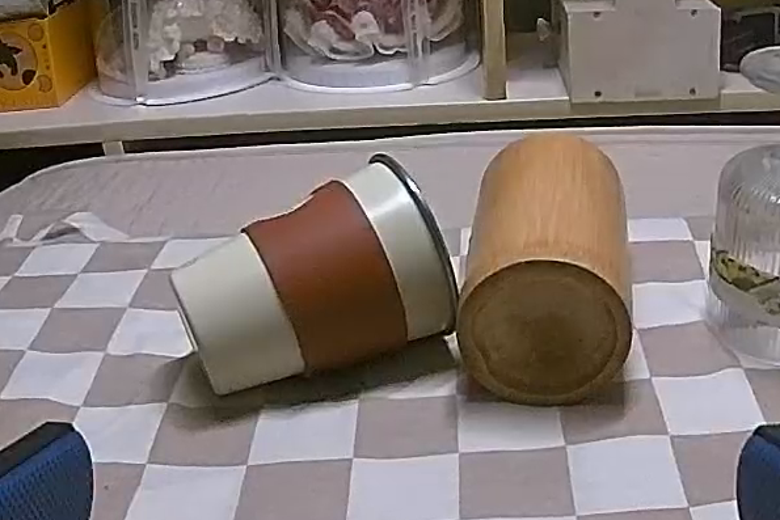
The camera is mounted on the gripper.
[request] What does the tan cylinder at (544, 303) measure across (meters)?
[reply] 0.064 meters
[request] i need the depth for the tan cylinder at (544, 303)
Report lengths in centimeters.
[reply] 36.2 centimeters
